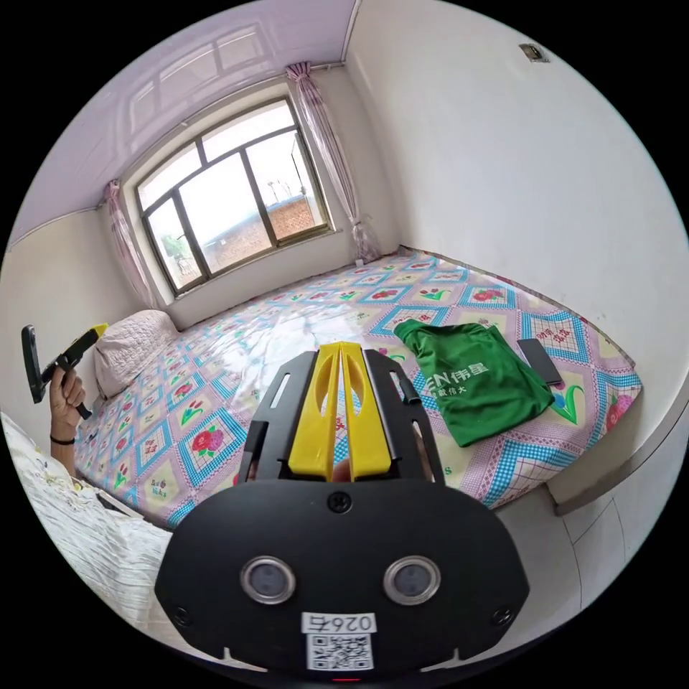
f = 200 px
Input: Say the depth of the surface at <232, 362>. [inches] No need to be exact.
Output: Estimated at 40 in.
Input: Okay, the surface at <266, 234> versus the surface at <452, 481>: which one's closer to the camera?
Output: The surface at <452, 481>, by the look of it.
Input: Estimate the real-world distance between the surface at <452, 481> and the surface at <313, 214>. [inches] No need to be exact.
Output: That's roughly 101 in.
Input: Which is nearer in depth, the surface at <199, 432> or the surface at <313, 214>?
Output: The surface at <199, 432>.
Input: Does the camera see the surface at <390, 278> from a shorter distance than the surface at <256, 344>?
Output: No.
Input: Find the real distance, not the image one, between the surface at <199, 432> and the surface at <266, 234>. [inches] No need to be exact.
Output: Roughly 87 in.
